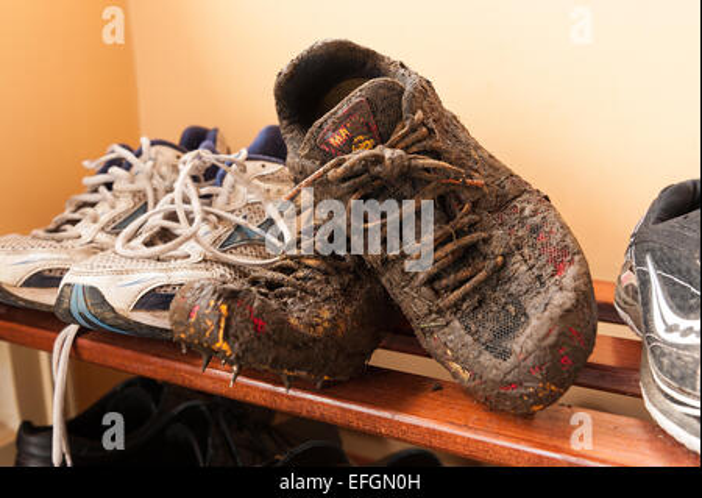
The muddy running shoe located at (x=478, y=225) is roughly 9.4 centimeters across.
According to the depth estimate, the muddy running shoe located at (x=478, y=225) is 46.1 centimeters from the camera.
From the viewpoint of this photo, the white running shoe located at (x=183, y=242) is 52.8 centimeters away.
